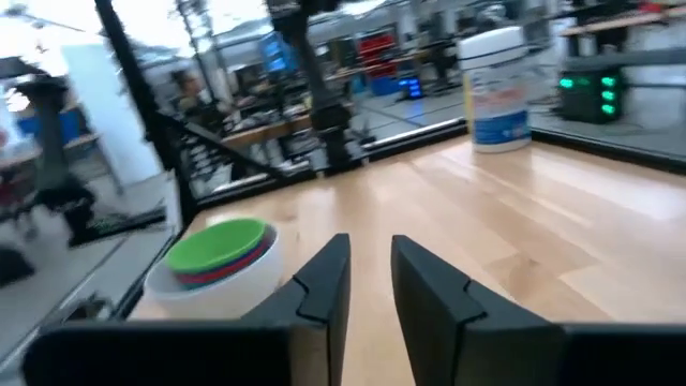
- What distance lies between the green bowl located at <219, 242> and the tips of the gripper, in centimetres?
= 42.7
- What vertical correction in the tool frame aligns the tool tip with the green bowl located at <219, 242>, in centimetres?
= 18.1 down
